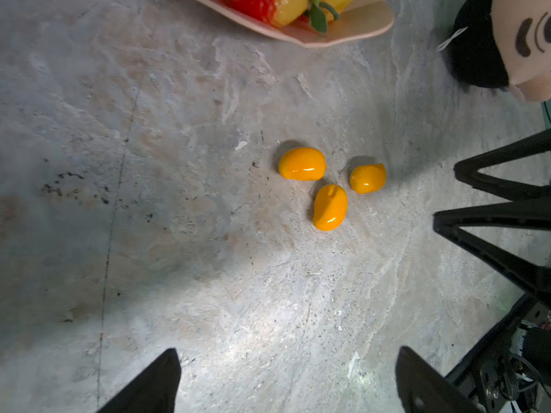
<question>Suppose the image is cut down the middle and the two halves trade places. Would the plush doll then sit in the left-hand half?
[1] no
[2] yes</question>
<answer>[2]</answer>
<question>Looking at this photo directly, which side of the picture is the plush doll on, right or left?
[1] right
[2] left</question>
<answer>[1]</answer>
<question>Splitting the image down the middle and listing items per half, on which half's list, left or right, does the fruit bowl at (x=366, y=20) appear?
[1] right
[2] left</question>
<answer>[1]</answer>
